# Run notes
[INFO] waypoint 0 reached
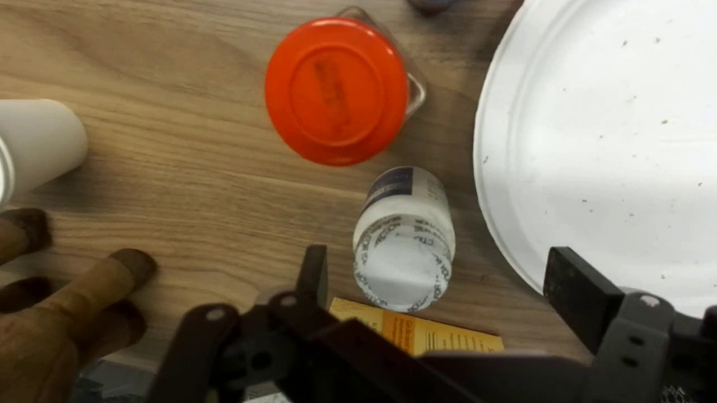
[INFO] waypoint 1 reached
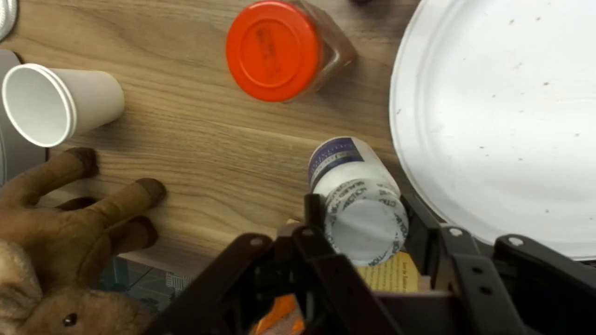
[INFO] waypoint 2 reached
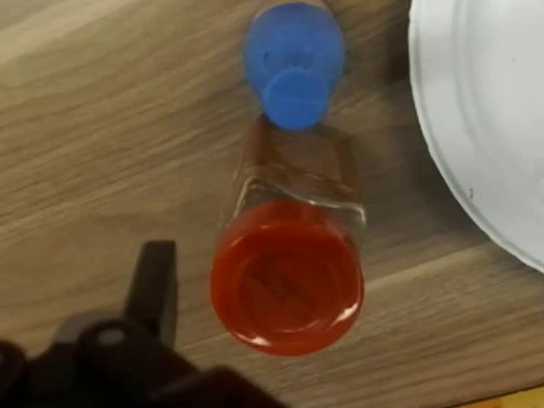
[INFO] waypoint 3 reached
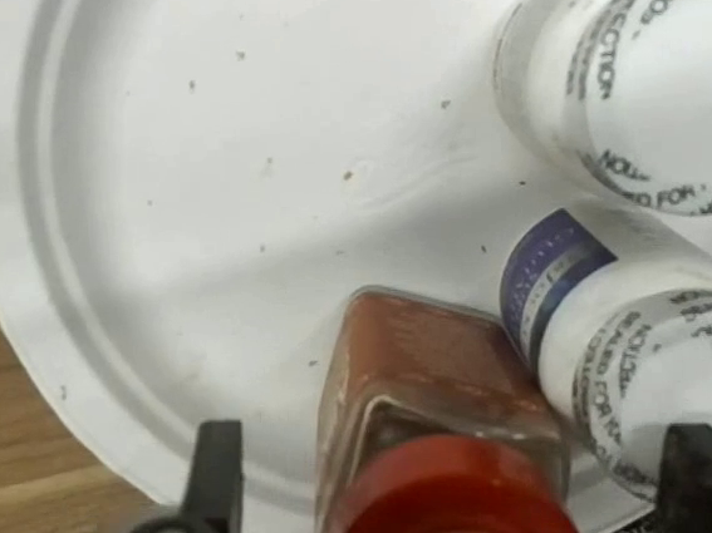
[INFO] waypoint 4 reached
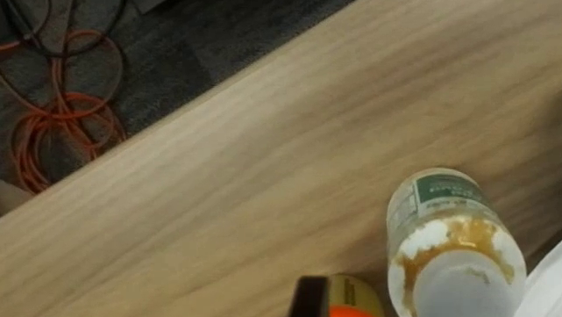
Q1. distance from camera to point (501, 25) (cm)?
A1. 24.0 centimetres

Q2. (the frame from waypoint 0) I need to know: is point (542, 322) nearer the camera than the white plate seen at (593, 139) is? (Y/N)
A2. N

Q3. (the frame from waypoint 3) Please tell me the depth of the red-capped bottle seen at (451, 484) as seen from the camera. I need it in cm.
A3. 14.7 centimetres

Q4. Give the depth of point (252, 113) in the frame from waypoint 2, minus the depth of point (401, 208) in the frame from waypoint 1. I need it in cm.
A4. 14.1 centimetres

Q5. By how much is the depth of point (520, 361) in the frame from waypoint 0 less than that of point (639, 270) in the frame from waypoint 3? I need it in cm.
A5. 9.0 centimetres

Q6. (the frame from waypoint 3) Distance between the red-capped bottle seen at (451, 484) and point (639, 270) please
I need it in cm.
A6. 6.4 centimetres

